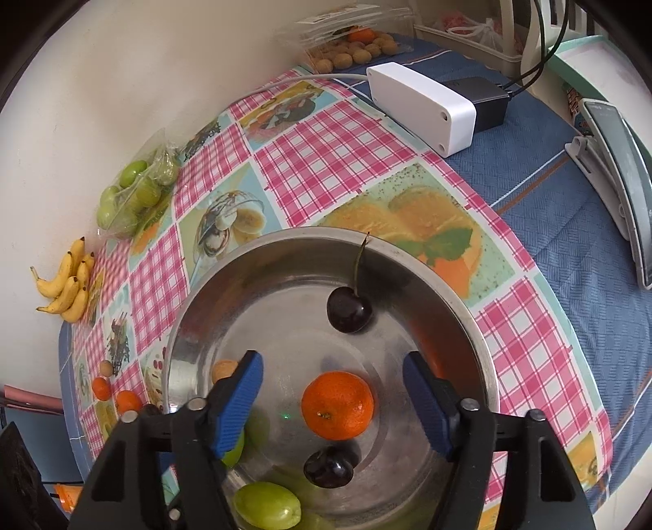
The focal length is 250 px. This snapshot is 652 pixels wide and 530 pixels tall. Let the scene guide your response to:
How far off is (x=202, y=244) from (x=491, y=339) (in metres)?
0.264

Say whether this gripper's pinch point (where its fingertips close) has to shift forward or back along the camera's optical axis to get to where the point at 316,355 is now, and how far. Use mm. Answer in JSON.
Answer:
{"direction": "forward", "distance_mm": 34}

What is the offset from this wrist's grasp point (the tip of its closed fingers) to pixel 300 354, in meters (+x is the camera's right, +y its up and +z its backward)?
(-0.021, -0.009, -0.038)

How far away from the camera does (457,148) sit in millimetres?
159

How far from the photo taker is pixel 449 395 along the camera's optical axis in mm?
75

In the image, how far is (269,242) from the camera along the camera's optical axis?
15.9 cm

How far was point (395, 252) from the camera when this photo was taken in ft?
0.421

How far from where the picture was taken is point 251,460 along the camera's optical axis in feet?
0.514

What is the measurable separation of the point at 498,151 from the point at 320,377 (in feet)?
0.733

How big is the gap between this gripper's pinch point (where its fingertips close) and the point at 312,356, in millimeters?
38

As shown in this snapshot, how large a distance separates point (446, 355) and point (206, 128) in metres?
0.451

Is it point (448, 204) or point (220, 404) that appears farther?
point (448, 204)

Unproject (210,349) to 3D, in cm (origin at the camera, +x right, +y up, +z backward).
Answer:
(-10.0, -5.1, -18.7)

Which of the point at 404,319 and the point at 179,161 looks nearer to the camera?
the point at 404,319

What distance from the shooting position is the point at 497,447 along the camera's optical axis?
56 millimetres

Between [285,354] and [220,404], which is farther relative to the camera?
[285,354]

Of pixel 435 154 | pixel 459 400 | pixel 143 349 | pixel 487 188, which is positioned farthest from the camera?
pixel 143 349

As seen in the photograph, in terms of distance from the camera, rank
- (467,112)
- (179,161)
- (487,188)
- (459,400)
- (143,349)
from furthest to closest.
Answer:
(179,161), (143,349), (487,188), (467,112), (459,400)

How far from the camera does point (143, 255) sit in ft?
0.902

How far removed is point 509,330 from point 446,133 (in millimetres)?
145

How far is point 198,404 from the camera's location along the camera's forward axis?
7.1 centimetres

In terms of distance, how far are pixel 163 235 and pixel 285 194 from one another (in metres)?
0.184

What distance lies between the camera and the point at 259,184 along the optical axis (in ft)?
0.740

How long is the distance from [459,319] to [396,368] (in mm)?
53

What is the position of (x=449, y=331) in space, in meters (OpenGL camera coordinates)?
(0.061, -0.023, -0.117)

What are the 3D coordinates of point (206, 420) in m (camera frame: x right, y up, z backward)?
(-0.041, -0.044, -0.067)

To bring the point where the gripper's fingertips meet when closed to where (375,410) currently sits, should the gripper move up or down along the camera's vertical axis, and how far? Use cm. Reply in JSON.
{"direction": "down", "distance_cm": 4.0}
